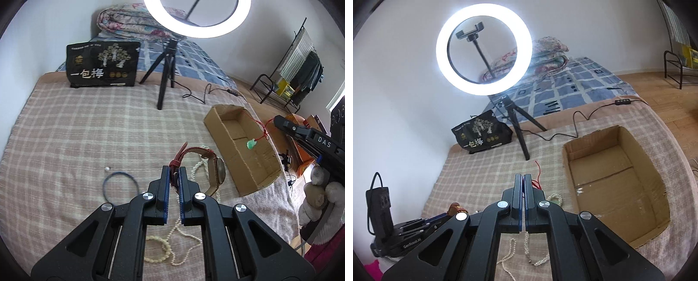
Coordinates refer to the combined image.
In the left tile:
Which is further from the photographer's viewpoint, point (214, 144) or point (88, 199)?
point (214, 144)

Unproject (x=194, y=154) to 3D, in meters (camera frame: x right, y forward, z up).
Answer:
(0.051, 0.318, -0.043)

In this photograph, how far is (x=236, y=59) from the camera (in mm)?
1521

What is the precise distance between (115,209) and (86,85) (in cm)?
43.0

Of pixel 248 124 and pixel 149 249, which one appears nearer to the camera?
pixel 149 249

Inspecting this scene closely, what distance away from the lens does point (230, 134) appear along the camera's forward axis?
0.395m

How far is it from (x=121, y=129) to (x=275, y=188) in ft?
1.704

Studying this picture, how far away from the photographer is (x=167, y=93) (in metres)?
0.428

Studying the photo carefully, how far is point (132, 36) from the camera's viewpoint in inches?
30.24

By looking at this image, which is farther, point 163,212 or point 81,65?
point 81,65

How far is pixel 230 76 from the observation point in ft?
5.823

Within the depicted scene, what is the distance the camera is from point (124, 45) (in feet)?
0.958

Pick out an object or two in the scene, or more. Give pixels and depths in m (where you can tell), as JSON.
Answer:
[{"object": "tripod", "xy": [166, 71], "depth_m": 0.333}, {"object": "green jade pendant", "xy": [251, 143]}, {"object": "black snack bag", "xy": [103, 64], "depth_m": 0.313}, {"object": "open cardboard box", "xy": [237, 127], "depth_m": 0.427}, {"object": "loose pearl", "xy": [106, 169], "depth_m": 0.232}, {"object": "cream bead bracelet", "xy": [159, 248]}]

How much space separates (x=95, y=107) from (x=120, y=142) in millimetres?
133

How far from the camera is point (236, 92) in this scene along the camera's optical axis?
0.605 meters

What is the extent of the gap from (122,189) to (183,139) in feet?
0.621

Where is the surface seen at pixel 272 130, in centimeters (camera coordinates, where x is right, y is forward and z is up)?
(117.7, 124.5, 7.3)

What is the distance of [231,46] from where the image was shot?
1348 mm
